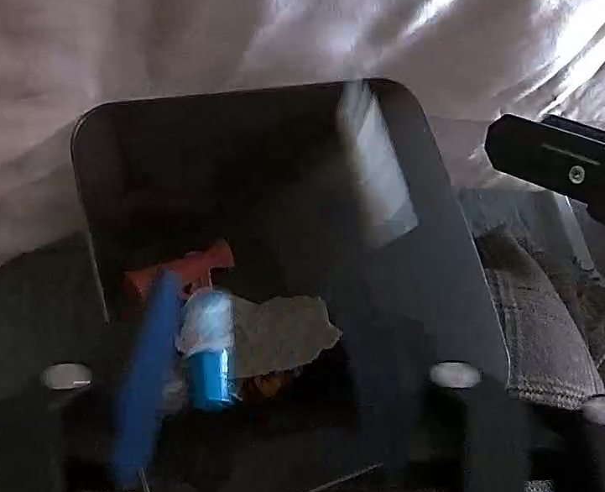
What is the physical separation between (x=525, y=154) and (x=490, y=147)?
0.01 meters

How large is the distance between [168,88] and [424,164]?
0.470 feet

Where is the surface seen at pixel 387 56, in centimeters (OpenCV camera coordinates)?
(4.2, -9.1, 23.7)

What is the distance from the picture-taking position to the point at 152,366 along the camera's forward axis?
3.67 inches

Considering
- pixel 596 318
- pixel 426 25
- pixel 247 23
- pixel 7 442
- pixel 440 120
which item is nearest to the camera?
pixel 7 442

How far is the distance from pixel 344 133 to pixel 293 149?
31 millimetres

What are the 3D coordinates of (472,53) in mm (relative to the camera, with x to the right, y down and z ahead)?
(89, -95, 242)

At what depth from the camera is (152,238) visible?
21.4cm

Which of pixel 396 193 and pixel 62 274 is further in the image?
pixel 62 274

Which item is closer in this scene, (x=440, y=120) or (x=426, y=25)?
(x=426, y=25)

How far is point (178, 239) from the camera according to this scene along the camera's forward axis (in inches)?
8.62

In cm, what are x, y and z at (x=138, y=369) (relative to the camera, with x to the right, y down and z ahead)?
(-2.9, 2.3, 9.0)

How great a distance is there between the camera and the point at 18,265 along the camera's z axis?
0.32m

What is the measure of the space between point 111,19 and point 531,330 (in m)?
0.36

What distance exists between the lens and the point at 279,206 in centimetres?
23.9

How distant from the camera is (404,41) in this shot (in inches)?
8.85

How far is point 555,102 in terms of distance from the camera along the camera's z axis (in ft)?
1.05

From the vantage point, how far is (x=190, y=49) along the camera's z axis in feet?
0.60

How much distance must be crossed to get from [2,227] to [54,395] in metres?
0.21

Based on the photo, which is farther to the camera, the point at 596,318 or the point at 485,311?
the point at 596,318

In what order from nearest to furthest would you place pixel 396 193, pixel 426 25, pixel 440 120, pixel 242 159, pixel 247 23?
1. pixel 247 23
2. pixel 426 25
3. pixel 242 159
4. pixel 396 193
5. pixel 440 120

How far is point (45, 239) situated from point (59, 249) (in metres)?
0.06

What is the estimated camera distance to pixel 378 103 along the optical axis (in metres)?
0.27
